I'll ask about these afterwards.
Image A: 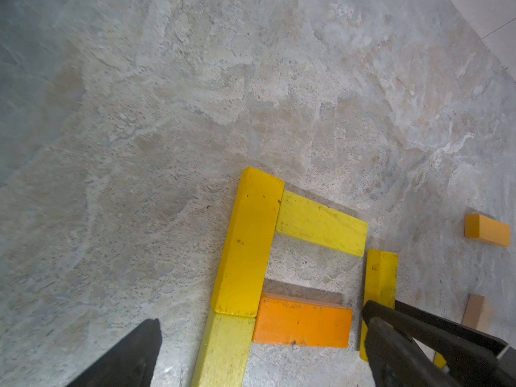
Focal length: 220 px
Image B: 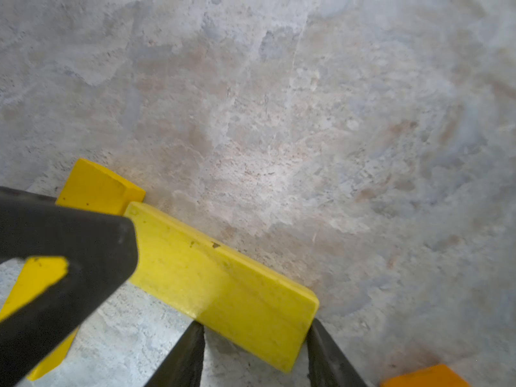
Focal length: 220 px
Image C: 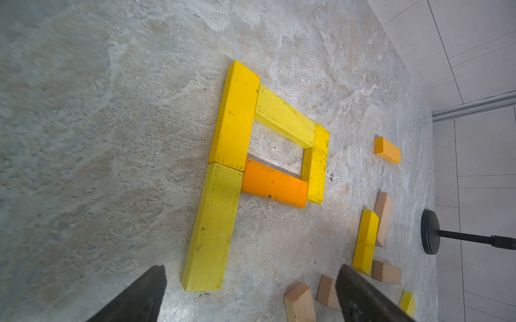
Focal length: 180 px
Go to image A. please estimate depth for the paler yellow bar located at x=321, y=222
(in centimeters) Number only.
16.3

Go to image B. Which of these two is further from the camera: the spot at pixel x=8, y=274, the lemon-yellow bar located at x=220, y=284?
spot at pixel x=8, y=274

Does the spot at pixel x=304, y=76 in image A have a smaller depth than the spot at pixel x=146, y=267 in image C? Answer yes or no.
No

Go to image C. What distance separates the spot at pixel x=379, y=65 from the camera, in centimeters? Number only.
37.9

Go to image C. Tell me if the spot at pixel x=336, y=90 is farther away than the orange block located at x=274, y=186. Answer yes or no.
Yes

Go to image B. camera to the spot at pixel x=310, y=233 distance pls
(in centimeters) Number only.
10.5

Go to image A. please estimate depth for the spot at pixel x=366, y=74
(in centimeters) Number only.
21.8

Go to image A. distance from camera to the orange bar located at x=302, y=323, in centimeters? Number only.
14.9

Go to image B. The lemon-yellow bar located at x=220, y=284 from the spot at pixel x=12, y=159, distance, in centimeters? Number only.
14.5

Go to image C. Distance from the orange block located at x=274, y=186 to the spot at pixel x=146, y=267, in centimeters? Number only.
11.5

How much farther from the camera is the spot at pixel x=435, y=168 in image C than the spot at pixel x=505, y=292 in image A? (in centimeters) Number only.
34.1

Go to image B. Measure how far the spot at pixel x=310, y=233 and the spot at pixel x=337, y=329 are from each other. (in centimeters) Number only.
4.3

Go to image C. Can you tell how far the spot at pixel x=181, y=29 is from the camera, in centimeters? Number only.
14.5

